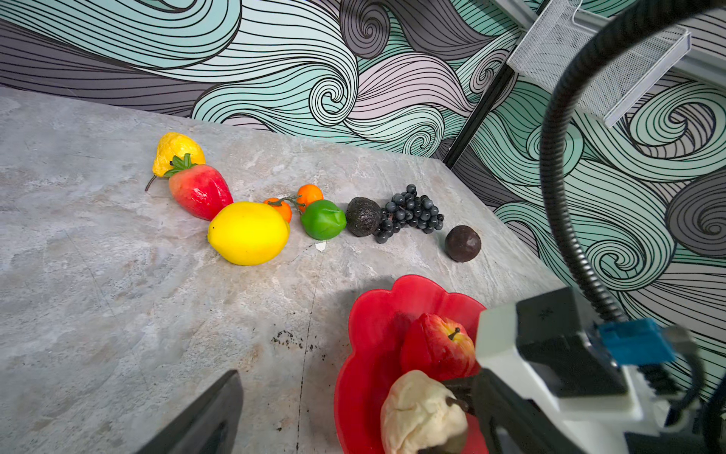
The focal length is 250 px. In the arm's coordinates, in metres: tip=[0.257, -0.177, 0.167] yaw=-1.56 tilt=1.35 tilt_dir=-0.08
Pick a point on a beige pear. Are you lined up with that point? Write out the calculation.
Beige pear: at (420, 412)
Spot straight below the gripper: below the picture
Offset right in the picture ≈ 0.083 m
Offset up in the picture ≈ 0.022 m
Picture right, in the arm's axes = (cos(yaw), sin(yaw)) = (cos(-1.56), sin(-1.56)) = (0.011, -1.000)
Picture up, in the arm's axes = (-sin(yaw), cos(yaw)) = (1.000, 0.011)
Move = offset right * picture right + offset up * picture up = 0.083 * (0.011, -1.000) + 0.022 * (1.000, 0.011) = (0.023, -0.083) m
Target = tip + move = (0.257, -0.177) + (0.023, -0.083) = (0.280, -0.260) m
Length of the move = sqrt(0.023^2 + (-0.083)^2) = 0.086 m
Lined up (within 0.02 m)? 0.086 >= 0.02, so no
